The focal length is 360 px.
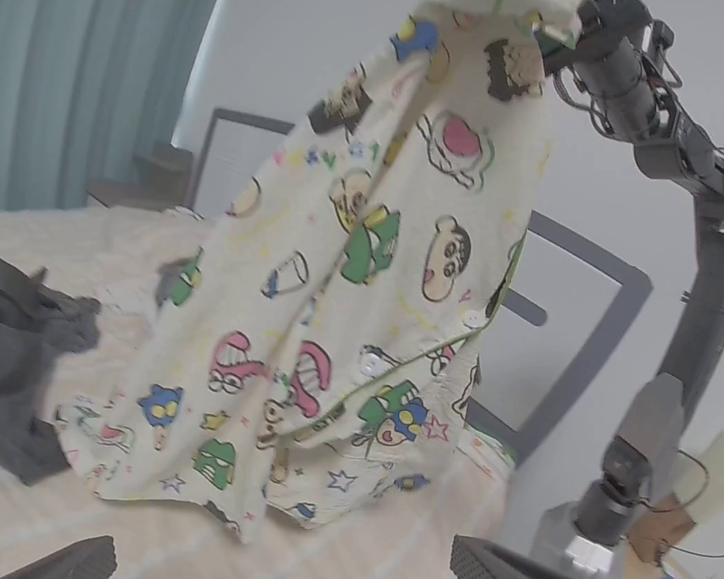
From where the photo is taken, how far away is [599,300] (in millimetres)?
839

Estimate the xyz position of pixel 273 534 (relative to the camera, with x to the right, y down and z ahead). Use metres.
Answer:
(-0.088, 0.268, 0.326)

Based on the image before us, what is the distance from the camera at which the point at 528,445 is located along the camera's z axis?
3.023 ft

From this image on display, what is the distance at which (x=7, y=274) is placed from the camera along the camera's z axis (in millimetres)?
321

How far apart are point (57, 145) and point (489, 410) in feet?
5.889

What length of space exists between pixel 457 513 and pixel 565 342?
22.78 inches

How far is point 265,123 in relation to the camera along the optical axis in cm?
113.1

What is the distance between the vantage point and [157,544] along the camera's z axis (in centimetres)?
25.0

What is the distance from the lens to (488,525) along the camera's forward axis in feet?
1.647

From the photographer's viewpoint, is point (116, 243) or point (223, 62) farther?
point (223, 62)

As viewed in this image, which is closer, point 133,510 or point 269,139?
point 133,510

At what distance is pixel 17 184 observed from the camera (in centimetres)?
100.0

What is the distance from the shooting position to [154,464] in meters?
0.263

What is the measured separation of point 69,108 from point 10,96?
0.241 meters

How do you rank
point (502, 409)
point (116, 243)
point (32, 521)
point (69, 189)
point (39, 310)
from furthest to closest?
point (69, 189), point (502, 409), point (116, 243), point (39, 310), point (32, 521)

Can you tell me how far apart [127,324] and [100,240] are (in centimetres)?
38.9

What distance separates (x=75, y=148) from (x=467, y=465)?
175.1 cm

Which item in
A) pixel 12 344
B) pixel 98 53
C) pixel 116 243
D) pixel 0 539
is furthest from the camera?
pixel 98 53

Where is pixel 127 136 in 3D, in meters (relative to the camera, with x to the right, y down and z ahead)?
(-1.002, -0.741, 1.375)

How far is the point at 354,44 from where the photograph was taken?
3.255ft

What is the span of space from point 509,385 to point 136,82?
1794 millimetres

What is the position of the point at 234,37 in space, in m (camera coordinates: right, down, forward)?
(-0.437, -1.009, 1.238)

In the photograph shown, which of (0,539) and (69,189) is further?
(69,189)
